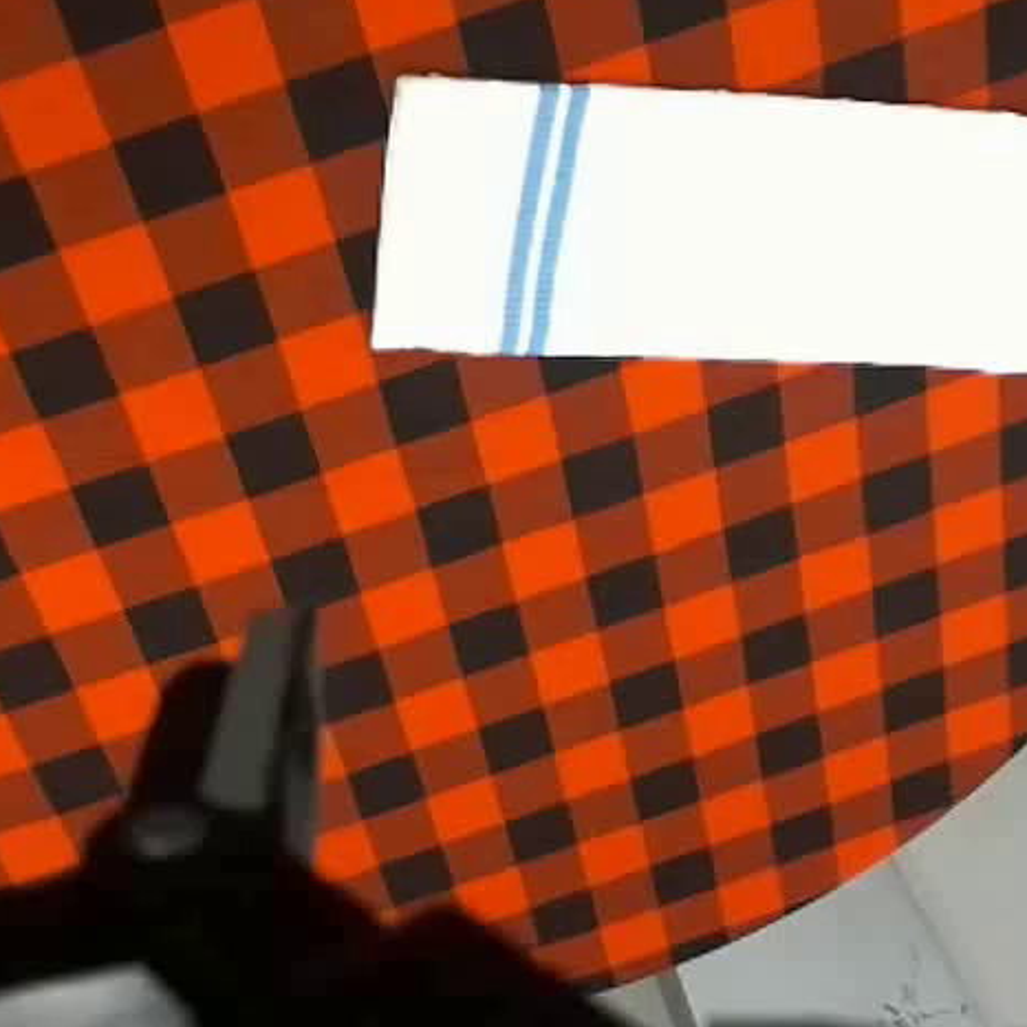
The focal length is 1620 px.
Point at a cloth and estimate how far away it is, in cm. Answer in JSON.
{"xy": [620, 223], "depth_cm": 77.7}
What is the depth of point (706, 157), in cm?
76.7
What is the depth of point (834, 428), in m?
0.865
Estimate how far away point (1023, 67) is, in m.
0.776
